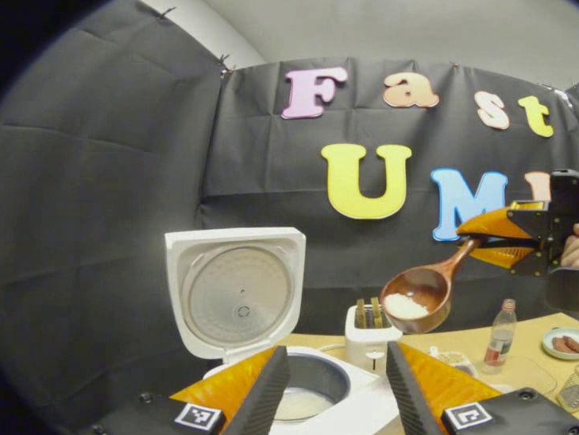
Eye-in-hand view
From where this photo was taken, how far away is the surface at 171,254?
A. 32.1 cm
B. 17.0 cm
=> A. 32.1 cm
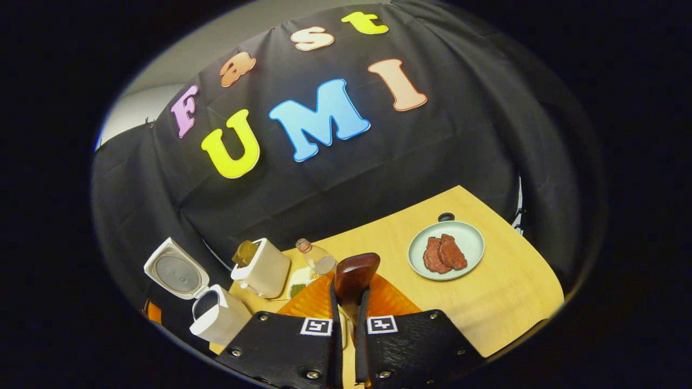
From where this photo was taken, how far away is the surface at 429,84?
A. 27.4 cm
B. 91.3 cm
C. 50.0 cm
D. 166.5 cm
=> C. 50.0 cm
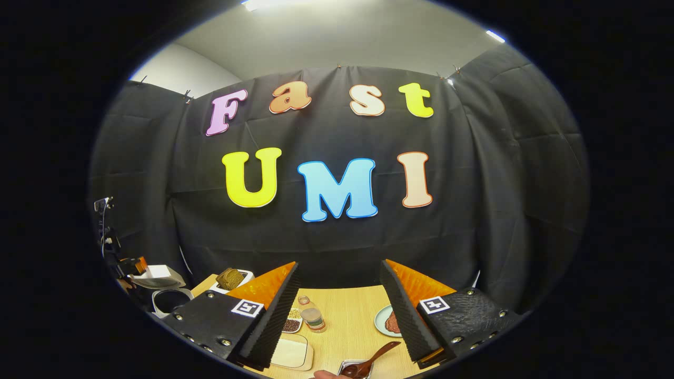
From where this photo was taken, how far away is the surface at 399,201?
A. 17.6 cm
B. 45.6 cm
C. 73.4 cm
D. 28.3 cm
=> C. 73.4 cm
